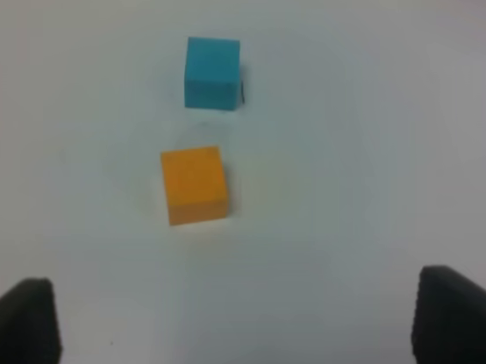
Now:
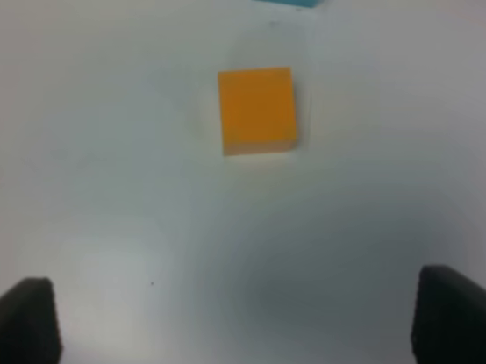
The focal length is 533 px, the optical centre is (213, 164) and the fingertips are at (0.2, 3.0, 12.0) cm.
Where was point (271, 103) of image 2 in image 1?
[205, 172]
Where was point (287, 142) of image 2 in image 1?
[222, 206]
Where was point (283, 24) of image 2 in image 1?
[211, 123]
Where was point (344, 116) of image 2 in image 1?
[267, 188]
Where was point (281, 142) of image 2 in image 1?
[216, 203]
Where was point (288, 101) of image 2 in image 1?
[218, 170]
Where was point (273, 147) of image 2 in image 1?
[210, 211]
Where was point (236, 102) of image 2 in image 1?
[176, 173]
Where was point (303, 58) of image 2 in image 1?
[230, 147]
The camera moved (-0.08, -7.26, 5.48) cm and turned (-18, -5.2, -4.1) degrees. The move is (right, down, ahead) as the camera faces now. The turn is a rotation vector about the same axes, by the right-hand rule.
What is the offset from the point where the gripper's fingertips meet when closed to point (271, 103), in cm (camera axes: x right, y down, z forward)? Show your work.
Same point in image 1: (205, 172)
Lens distortion: small
With the camera's turn undone = (205, 172) rotated by (18, 5.2, 4.1) degrees = (260, 1)
Disparity in y = 1 - 103 = -102 px
Pixels from centre = 1 - 164 = -163 px
Depth = (focal length · move down - pixels from centre · move ahead) / disparity = (533 · (-7.26) - (-163) · 5.48) / (-102) = (-3869.58 - (-893.24)) / (-102) = -2976.34 / (-102) = 29.2 cm
Right of the camera = (x - centre x) · depth / focal length = (271 - 213) · 29.2 / 533 = 3.2 cm
Down from the camera = (y - centre y) · depth / focal length = (103 - 164) · 29.2 / 533 = -3.3 cm
From the fingertips = (right, down, depth) - fingertips = (3.2, -3.3, 29.2) - (0.2, 3.0, 12.0) = (3.0, -6.3, 17.2) cm
Would the fingertips close on that exact spot? no
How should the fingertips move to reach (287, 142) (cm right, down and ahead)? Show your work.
Same point in image 1: (222, 206)
Lens distortion: small
With the camera's turn undone = (222, 206) rotated by (18, 5.2, 4.1) degrees = (275, 38)
Disparity in y = 38 - 142 = -104 px
Pixels from centre = 38 - 164 = -126 px
Depth = (focal length · move down - pixels from centre · move ahead) / disparity = (533 · (-7.26) - (-126) · 5.48) / (-104) = (-3869.58 - (-690.48)) / (-104) = -3179.1 / (-104) = 30.6 cm
Right of the camera = (x - centre x) · depth / focal length = (287 - 213) · 30.6 / 533 = 4.2 cm
Down from the camera = (y - centre y) · depth / focal length = (142 - 164) · 30.6 / 533 = -1.3 cm
From the fingertips = (right, down, depth) - fingertips = (4.2, -1.3, 30.6) - (0.2, 3.0, 12.0) = (4.0, -4.3, 18.6) cm
Would the fingertips close on that exact spot? no
